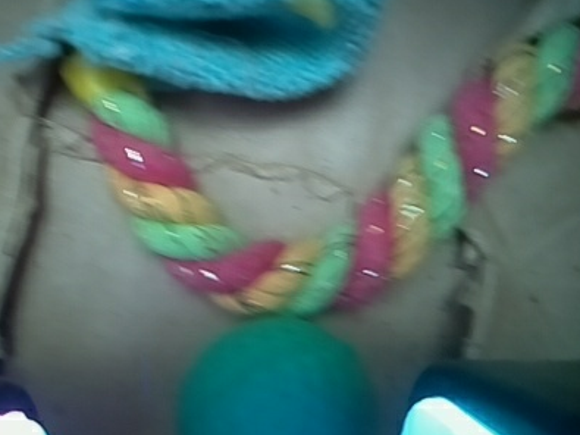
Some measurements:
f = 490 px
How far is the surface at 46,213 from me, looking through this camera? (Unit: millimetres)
106 millimetres

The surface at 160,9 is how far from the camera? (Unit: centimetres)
8 centimetres

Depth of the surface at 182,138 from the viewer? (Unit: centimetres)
11 centimetres

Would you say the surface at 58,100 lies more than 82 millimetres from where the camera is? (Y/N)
Y

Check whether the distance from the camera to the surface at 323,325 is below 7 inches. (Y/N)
Y

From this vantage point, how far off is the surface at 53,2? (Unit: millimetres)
103 millimetres

